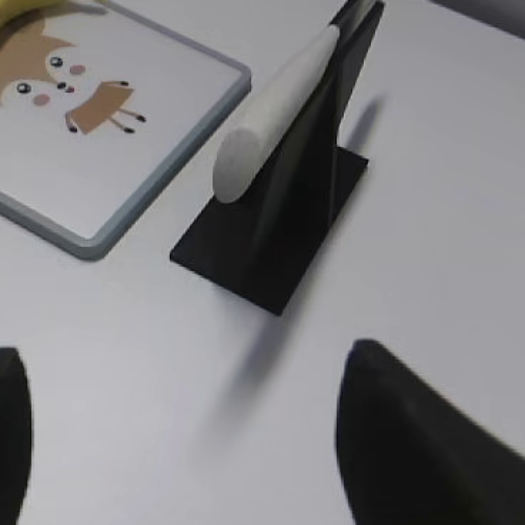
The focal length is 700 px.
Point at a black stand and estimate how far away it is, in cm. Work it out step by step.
Pixel: (256, 244)
Edges: (224, 286), (367, 51)
Apparent size = √((367 - 224)² + (286 - 51)²) = 275 px
Real size ≈ 17.3 cm
Depth = focal length × real size / apparent size = 700 × 17.3 / 275 = 44.0 cm
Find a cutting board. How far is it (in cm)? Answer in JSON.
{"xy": [97, 103], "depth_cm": 49.7}
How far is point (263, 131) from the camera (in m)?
0.293
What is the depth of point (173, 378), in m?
0.381
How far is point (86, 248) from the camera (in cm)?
41.6
